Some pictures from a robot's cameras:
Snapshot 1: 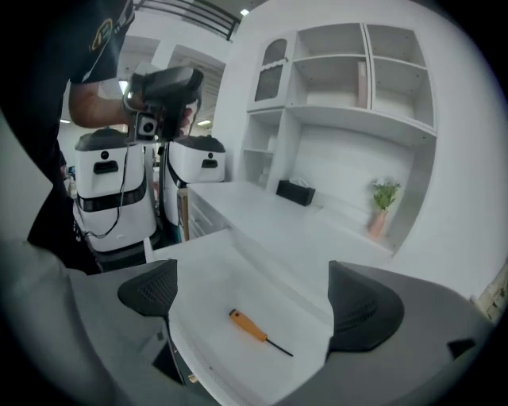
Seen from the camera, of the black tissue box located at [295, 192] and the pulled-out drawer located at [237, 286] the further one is the black tissue box.
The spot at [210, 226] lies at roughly 48.6 centimetres from the camera.
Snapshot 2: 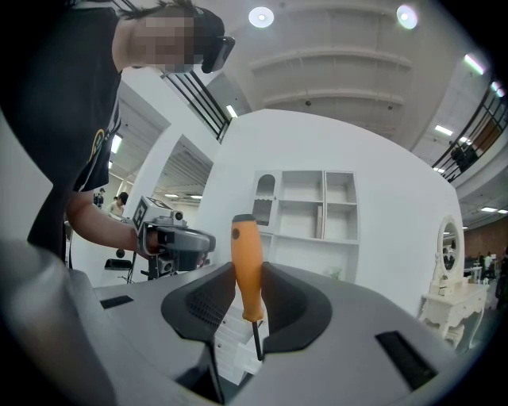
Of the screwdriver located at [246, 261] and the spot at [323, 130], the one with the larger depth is the spot at [323, 130].
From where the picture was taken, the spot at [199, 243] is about 17.0 centimetres away.
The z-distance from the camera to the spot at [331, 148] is 132.6 centimetres.
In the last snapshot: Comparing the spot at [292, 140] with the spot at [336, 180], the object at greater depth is the spot at [292, 140].
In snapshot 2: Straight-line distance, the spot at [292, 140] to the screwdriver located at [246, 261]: 187.1 centimetres.
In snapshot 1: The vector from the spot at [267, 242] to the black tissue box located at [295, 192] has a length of 45.2 centimetres.
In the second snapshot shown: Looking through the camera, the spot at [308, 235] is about 112.0 centimetres away.
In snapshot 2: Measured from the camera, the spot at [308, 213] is 119.0 centimetres away.
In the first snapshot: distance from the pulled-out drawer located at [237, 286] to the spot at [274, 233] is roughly 18.5 centimetres
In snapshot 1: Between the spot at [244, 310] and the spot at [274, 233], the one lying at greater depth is the spot at [274, 233].
